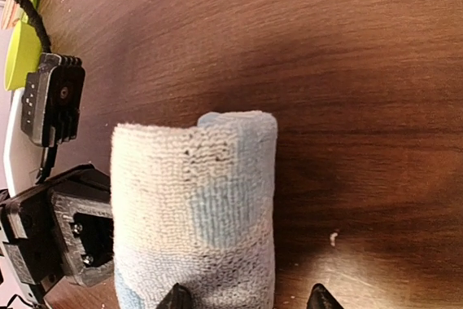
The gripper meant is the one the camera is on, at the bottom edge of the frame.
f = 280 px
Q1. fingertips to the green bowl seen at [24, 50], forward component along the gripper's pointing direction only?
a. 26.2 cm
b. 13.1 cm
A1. a.

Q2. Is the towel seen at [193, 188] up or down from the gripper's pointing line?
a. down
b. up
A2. b.

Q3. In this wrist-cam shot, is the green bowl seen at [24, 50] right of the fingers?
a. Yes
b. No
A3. b.

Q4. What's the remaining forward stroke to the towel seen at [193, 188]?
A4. 0.8 cm

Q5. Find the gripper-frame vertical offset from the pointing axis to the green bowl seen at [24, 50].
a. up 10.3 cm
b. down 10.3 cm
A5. a.

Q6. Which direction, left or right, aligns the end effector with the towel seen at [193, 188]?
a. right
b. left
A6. b.

